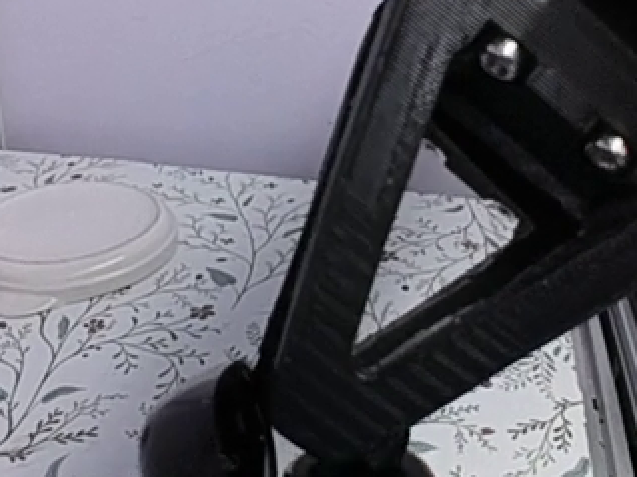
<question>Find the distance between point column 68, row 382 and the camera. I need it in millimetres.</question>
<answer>394 mm.</answer>
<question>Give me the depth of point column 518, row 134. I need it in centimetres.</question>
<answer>10.3 cm.</answer>
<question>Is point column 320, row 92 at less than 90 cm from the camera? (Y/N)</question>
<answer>Y.</answer>
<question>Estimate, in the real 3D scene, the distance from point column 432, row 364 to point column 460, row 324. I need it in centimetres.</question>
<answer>0.7 cm.</answer>
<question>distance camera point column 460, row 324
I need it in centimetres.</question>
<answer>9.9 cm.</answer>
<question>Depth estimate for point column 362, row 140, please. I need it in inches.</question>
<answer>3.7 in.</answer>
